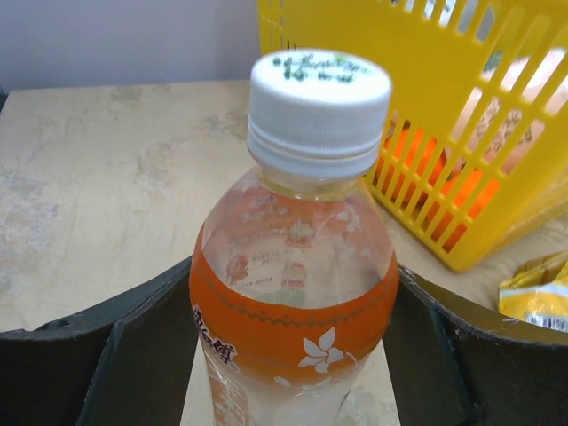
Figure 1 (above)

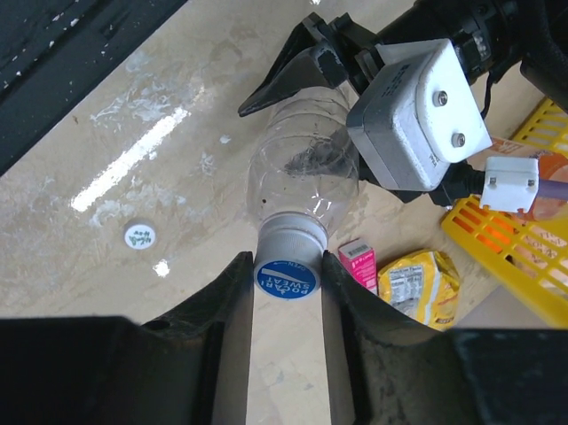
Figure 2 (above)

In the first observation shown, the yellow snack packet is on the right.
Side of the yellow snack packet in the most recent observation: right.
